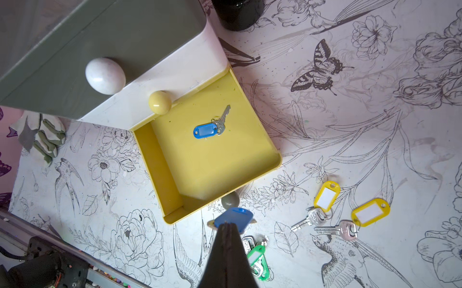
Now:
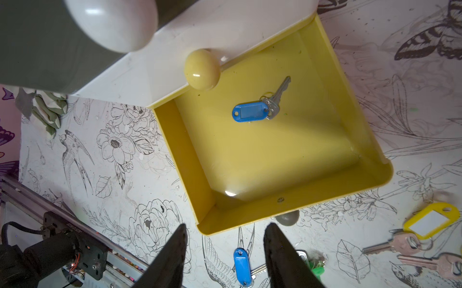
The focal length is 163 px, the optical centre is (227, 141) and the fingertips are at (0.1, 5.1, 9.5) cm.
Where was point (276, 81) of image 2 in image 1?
[221, 108]
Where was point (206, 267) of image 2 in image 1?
[177, 266]
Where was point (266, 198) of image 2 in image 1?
[220, 194]
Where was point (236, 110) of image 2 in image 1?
[196, 130]
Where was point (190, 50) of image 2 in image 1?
[151, 91]
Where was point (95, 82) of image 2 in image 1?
[92, 112]
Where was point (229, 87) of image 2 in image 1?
[190, 114]
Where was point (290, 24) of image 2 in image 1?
[214, 74]
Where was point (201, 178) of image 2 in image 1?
[171, 185]
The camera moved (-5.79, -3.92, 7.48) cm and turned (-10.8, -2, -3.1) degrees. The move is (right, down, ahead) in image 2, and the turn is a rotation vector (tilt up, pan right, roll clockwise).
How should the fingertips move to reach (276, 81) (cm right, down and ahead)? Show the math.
Same point in image 1: (221, 108)
Lens distortion: small
Without the rotation = (221, 108) rotated by (10.8, 2, 3.1) degrees = (229, 74)
Parallax in x = 229 − 276 = -47 px
Pixels from centre = 229 − 227 = 2 px
Depth = (focal length × move right − pixels from centre × move ahead) ÷ parallax = (163 × (-5.79) − 2 × 7.48) ÷ (-47) = (-943.77 − 14.96) ÷ (-47) = -958.73 ÷ (-47) = 20.4 cm
Right of the camera ≈ 6.2 cm
Down from the camera ≈ -7.1 cm
Offset = (right, down, depth) − fingertips = (6.2, -7.1, 20.4) − (0.1, 5.1, 9.5) = (6.1, -12.2, 10.9) cm
Would closing now pinch that exact spot? no
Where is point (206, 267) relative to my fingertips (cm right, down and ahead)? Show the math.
Same point in image 1: (177, 266)
Lens distortion: small
Without the rotation = (177, 266) rotated by (10.8, 2, 3.1) degrees = (183, 220)
Parallax in y = 220 − 267 = -47 px
Pixels from centre = 220 − 141 = 79 px
Depth = (focal length × move down − pixels from centre × move ahead) ÷ parallax = (163 × (-3.92) − 79 × 7.48) ÷ (-47) = (-638.96 − 590.92) ÷ (-47) = -1229.88 ÷ (-47) = 26.2 cm
Right of the camera ≈ -3.3 cm
Down from the camera ≈ 19.0 cm
Offset = (right, down, depth) − fingertips = (-3.3, 19.0, 26.2) − (0.1, 5.1, 9.5) = (-3.4, 13.9, 16.7) cm
Would closing now pinch that exact spot? no
